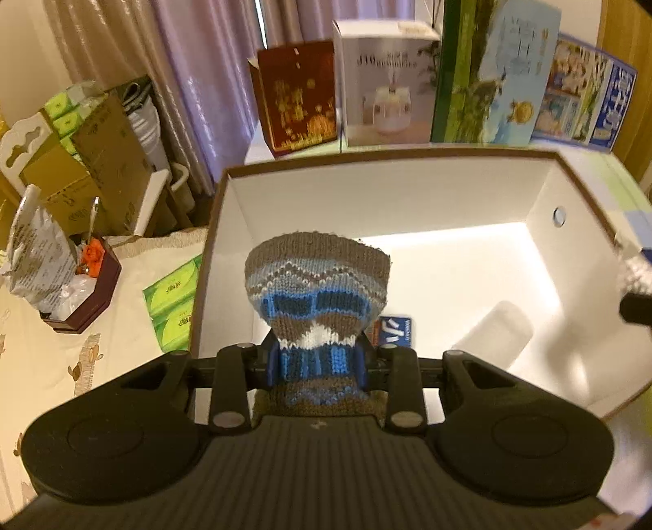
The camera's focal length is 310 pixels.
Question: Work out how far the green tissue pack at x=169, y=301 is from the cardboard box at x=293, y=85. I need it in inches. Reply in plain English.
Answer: The straight-line distance between the green tissue pack at x=169, y=301 and the cardboard box at x=293, y=85 is 17.1 in.

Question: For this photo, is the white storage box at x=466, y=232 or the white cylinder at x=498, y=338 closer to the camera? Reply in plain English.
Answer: From the camera's viewpoint, the closer of the white storage box at x=466, y=232 and the white cylinder at x=498, y=338 is the white cylinder.

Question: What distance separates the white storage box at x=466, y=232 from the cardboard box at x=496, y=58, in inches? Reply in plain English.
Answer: As the crow flies, the white storage box at x=466, y=232 to the cardboard box at x=496, y=58 is 10.4 in.

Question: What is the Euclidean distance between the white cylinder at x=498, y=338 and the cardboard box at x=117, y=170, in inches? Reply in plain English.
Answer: Taking depth into account, the white cylinder at x=498, y=338 and the cardboard box at x=117, y=170 are 42.4 in apart.

